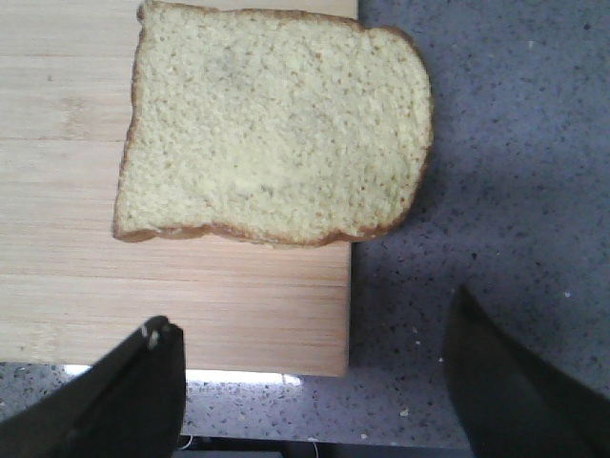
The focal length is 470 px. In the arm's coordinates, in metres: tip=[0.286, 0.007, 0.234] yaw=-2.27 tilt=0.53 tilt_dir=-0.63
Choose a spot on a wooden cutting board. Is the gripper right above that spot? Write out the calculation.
Wooden cutting board: pixel (254, 307)
Where the gripper would land: (322, 324)
Error right in the image: about -0.032 m
Error up in the image: about 0.008 m
Image right, in the arm's axes = (cos(yaw), sin(yaw)) = (cos(-2.27), sin(-2.27)) = (-0.644, -0.765)
Image up, in the arm's axes = (-sin(yaw), cos(yaw)) = (0.765, -0.644)
Move = error right * image right + error up * image up = -0.032 * (-0.644, -0.765) + 0.008 * (0.765, -0.644) = (0.027, 0.019) m
New position = tip + move = (0.286, 0.007) + (0.027, 0.019) = (0.313, 0.026) m
Length of the move = sqrt(0.027^2 + 0.019^2) = 0.033 m
Lined up (within 0.02 m)? 0.033 >= 0.02, so no
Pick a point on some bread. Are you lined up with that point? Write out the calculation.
Bread: pixel (280, 129)
Where the gripper would land: (322, 324)
Error right in the image: about -0.016 m
Error up in the image: about 0.089 m
Image right, in the arm's axes = (cos(yaw), sin(yaw)) = (cos(-2.27), sin(-2.27)) = (-0.644, -0.765)
Image up, in the arm's axes = (-sin(yaw), cos(yaw)) = (0.765, -0.644)
Move = error right * image right + error up * image up = -0.016 * (-0.644, -0.765) + 0.089 * (0.765, -0.644) = (0.078, -0.045) m
New position = tip + move = (0.286, 0.007) + (0.078, -0.045) = (0.364, -0.038) m
Length of the move = sqrt(0.078^2 + (-0.045)^2) = 0.090 m
Lined up (within 0.02 m)? 0.090 >= 0.02, so no
